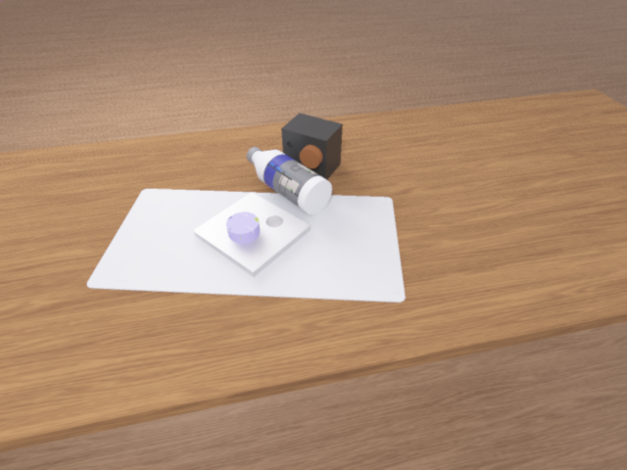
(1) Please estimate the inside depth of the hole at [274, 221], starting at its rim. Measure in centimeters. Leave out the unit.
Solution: 1
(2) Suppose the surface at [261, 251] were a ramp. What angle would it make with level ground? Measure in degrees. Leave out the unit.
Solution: 0
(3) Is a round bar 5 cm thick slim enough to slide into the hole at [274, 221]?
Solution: Nope
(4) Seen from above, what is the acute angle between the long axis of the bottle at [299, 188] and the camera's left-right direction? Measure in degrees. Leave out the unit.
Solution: 47
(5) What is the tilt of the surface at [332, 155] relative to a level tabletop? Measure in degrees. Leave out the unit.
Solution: 90
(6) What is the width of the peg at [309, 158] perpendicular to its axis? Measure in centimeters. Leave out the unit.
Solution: 4
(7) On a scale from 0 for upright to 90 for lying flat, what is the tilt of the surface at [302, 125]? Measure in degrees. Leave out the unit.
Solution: 90
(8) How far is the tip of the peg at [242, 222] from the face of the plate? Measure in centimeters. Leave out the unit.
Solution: 2
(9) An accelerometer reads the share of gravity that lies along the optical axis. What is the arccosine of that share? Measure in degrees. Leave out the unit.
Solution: 46
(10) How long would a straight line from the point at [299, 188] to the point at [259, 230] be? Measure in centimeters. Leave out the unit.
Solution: 9
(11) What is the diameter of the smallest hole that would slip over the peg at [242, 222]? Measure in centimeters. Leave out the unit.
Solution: 5
